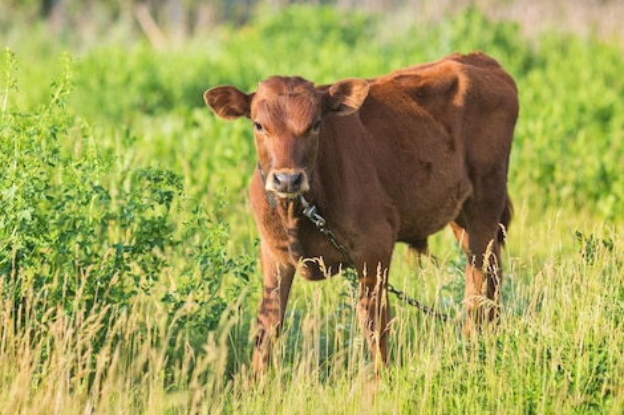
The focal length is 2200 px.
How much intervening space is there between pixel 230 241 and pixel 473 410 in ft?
12.8

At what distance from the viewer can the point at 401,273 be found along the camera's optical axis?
53.3 feet

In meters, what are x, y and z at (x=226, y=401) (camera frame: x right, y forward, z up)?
(-0.45, 11.67, -1.03)

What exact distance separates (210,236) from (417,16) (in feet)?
125

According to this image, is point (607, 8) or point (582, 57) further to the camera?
point (607, 8)

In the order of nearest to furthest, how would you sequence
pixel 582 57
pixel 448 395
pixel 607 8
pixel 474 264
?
pixel 448 395 < pixel 474 264 < pixel 582 57 < pixel 607 8

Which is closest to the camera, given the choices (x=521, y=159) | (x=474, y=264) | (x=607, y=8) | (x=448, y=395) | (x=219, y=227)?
(x=448, y=395)

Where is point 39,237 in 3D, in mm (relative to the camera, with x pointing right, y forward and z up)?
(-1475, 11873, -165)

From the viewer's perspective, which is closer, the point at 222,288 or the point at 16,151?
the point at 16,151

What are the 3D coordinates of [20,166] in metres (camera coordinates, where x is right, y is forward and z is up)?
(-1.60, 12.05, 0.23)

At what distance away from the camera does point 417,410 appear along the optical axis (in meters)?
10.9

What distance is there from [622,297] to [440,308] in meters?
2.51

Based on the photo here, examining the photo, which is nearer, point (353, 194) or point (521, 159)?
point (353, 194)

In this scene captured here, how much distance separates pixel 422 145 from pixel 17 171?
3.01 m

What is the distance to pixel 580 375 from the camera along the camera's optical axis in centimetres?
1057

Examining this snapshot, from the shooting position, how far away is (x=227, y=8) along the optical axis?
57.4 metres

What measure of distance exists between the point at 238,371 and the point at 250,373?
84 cm

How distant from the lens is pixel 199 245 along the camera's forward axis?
12669mm

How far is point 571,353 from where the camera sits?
1073 cm

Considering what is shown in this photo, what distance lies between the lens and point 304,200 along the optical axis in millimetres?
11906

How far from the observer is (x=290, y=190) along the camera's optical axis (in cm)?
1116

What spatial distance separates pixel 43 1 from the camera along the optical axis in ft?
168

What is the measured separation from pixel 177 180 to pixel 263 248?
64 centimetres
